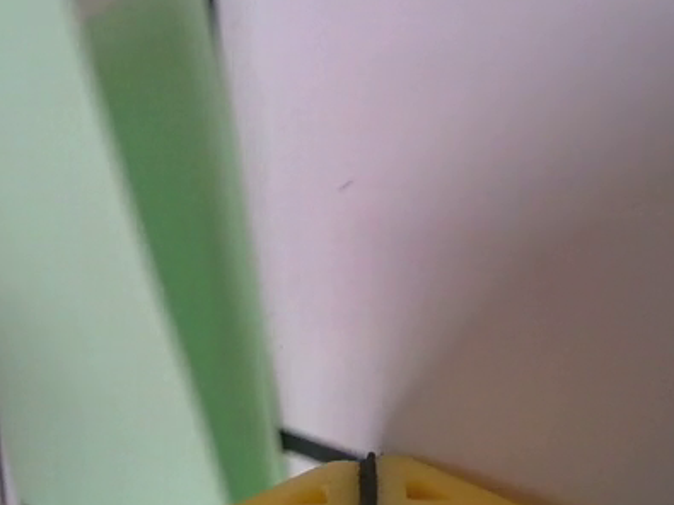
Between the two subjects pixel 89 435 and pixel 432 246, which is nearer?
pixel 432 246

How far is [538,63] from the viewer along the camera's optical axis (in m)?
0.07

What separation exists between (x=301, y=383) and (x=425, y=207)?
36 millimetres

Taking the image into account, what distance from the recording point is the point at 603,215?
7.0cm

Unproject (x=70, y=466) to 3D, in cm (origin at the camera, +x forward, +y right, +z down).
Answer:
(15.8, -6.2, 5.0)

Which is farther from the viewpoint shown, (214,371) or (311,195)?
(214,371)

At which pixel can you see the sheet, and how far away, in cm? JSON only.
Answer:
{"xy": [82, 261], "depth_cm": 14.1}

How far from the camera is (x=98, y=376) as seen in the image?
0.470 ft

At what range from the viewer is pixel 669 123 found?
64mm

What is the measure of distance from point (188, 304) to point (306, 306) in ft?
0.09

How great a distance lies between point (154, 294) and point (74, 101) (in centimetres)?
4.3

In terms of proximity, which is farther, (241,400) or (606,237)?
(241,400)

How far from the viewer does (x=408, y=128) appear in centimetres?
8.4

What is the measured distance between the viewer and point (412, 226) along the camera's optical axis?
86mm

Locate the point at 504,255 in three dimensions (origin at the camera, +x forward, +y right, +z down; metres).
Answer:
(0.078, 0.019, 0.000)

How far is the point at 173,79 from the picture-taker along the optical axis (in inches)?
4.44

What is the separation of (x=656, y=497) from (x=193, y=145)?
0.08 m

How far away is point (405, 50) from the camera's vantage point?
8.3 cm
